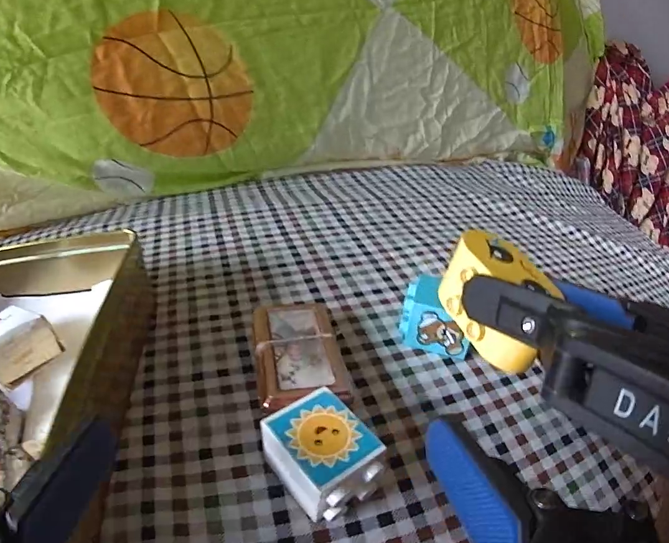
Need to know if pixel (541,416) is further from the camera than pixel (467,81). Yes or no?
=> no
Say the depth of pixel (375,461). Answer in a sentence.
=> The photo places pixel (375,461) at a depth of 4.9 inches.
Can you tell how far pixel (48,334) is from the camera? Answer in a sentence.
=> The distance from the camera to pixel (48,334) is 5.8 inches.
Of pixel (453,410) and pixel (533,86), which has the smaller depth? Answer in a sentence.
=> In this photo, of pixel (453,410) and pixel (533,86), the one closer to the camera is pixel (453,410).
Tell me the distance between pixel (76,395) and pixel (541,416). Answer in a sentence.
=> Pixel (76,395) and pixel (541,416) are 8.8 inches apart.
